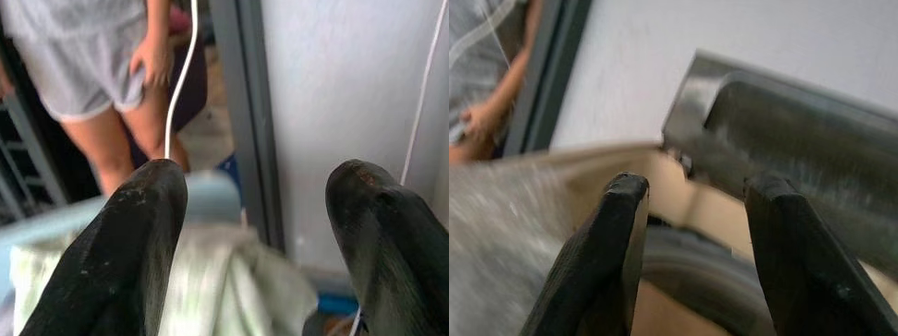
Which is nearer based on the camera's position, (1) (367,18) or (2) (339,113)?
(1) (367,18)

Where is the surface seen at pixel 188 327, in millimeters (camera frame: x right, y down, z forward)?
(-23, 102, 245)

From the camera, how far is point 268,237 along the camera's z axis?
938 millimetres

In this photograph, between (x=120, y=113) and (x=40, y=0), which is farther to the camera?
(x=120, y=113)

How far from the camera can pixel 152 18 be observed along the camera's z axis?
829 mm

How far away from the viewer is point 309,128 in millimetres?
811

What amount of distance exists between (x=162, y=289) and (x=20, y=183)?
1.372m

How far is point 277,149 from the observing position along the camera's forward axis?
0.867 meters

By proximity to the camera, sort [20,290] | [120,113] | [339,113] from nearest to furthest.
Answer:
[20,290]
[339,113]
[120,113]

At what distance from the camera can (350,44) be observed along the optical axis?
2.231 feet

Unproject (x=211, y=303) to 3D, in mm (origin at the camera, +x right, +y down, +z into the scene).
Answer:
(-9, 89, 251)

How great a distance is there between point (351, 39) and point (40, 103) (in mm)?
911

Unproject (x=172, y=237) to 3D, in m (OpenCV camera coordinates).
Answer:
(-0.012, 0.016, 0.090)

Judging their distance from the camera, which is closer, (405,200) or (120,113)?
(405,200)

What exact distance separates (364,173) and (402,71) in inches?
26.39

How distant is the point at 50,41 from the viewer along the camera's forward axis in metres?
0.832

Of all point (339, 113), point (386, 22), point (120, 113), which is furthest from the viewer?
point (120, 113)

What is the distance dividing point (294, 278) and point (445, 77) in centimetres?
52.1

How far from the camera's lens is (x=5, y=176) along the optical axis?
1.243 meters

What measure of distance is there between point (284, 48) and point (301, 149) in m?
0.231

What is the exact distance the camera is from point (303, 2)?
669 mm

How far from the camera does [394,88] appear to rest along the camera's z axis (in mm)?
690

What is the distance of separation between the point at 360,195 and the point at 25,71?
1190mm
